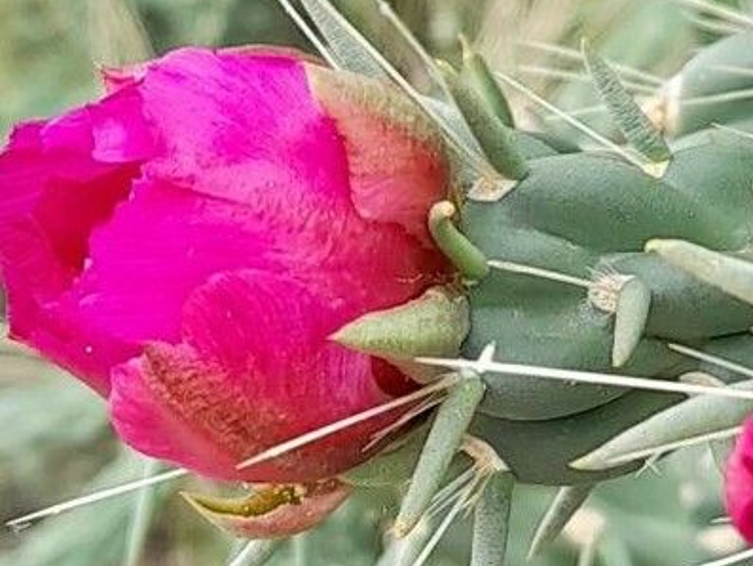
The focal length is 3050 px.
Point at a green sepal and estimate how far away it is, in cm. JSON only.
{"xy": [412, 327], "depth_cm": 23.7}
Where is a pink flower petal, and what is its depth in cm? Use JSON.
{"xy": [247, 386], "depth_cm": 23.2}
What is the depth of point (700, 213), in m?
0.264
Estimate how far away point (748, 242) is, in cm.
26.6
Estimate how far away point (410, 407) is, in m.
0.246
